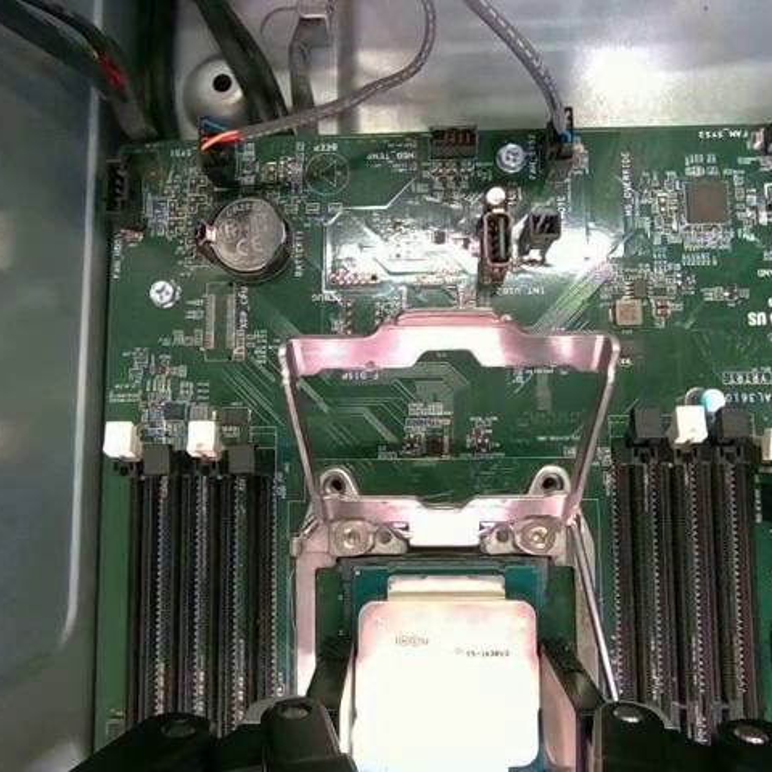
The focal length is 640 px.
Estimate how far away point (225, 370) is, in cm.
17.0
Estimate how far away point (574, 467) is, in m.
0.162
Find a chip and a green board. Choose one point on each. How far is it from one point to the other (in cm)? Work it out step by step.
Chip: at (708, 200), depth ≈ 16.9 cm
Green board: at (381, 216), depth ≈ 17.3 cm
Difference in the image plane ≈ 8.7 cm
Depth difference = 17.3 - 16.9 = 0.4 cm
Distance = √(difference in the image plane² + depth difference²) = √(8.7² + 0.4²) = 8.7 cm
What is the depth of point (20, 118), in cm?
14.0
